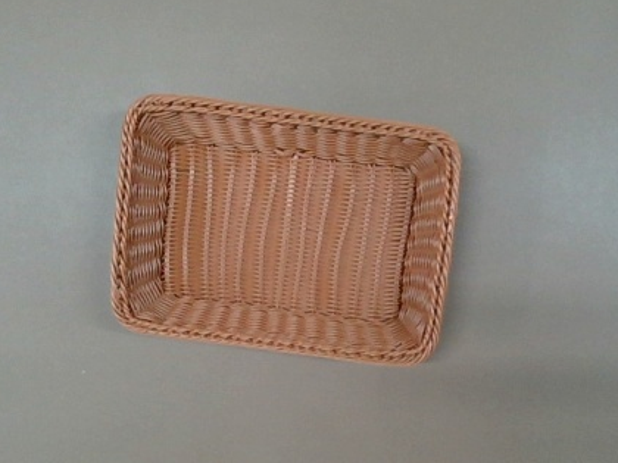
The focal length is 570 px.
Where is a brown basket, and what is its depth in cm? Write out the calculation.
Pixel: (278, 228)
Opposite edges: (117, 209), (448, 251)
Span in pixels = √((448 - 117)² + (251 - 209)²) = 334 px
Physical span ≈ 33.9 cm
Distance = focal length · physical span / span in pixels = 570 · 33.9 / 334 = 57.9 cm
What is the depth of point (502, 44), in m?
0.618
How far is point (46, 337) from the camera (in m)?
0.659
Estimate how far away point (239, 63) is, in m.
0.623
